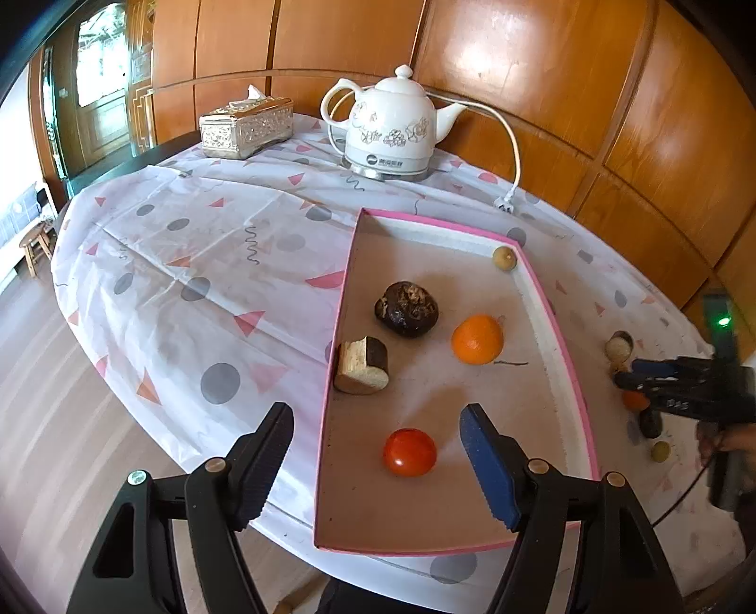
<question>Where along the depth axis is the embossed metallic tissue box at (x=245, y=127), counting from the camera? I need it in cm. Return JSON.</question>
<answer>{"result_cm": 38}</answer>
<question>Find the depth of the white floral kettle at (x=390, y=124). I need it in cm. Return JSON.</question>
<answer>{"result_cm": 35}</answer>
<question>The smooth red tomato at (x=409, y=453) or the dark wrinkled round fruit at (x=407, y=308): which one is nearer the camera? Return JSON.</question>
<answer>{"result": "smooth red tomato"}</answer>
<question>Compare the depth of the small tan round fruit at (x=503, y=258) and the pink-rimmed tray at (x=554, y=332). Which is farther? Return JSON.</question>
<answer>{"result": "small tan round fruit"}</answer>
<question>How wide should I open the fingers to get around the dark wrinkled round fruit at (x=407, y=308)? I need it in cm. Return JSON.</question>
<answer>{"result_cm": 4}</answer>
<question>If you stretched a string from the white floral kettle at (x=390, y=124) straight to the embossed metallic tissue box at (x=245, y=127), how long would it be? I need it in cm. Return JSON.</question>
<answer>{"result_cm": 26}</answer>
